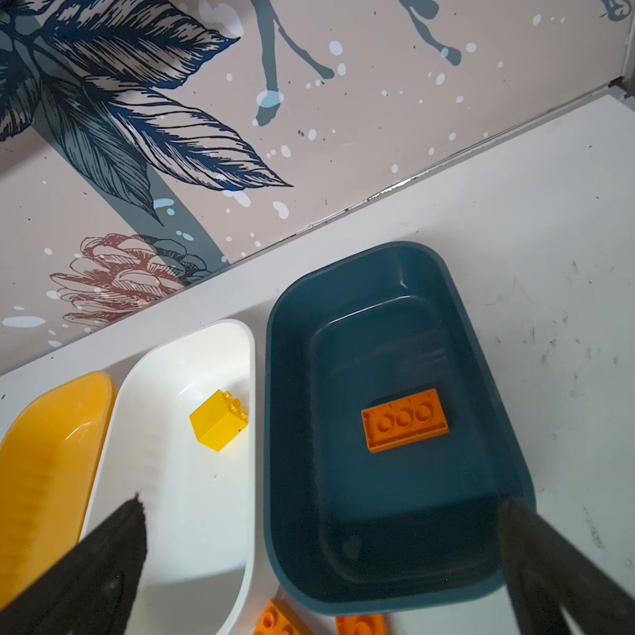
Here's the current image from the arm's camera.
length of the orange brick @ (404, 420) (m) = 0.063
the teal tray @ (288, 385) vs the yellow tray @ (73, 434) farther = yellow tray
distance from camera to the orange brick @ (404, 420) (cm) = 28.6
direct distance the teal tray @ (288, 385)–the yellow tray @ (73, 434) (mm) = 327
